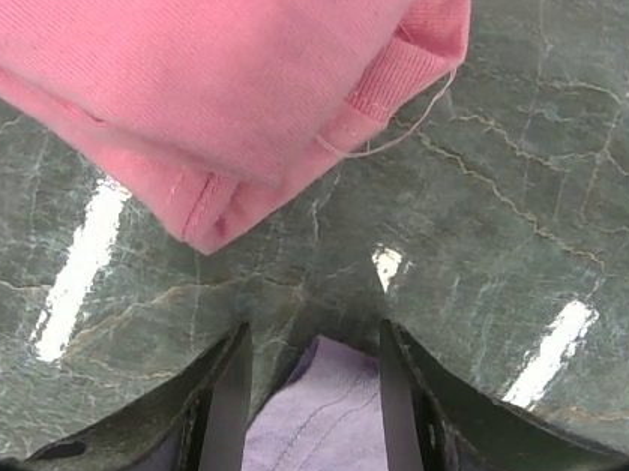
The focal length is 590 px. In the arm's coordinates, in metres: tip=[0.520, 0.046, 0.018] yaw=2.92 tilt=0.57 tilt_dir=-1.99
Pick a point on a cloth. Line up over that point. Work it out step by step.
Cloth: at (186, 39)
Going straight down, the gripper lands at: (312, 330)
Offset right in the image ≈ -0.023 m
Offset up in the image ≈ 0.069 m
Image right, in the arm's axes = (cos(yaw), sin(yaw)) = (cos(2.92), sin(2.92)) = (-0.976, 0.220)
Image up, in the arm's axes = (-sin(yaw), cos(yaw)) = (-0.220, -0.976)
Move = offset right × image right + offset up × image up = -0.023 × (-0.976, 0.220) + 0.069 × (-0.220, -0.976) = (0.007, -0.072) m
Goal = tip + move = (0.520, 0.046) + (0.007, -0.072) = (0.527, -0.026) m
Length of the move = √(0.007² + (-0.072)²) = 0.072 m
Lined up to begin with (within 0.02 m)? 0.072 ≥ 0.02, so no
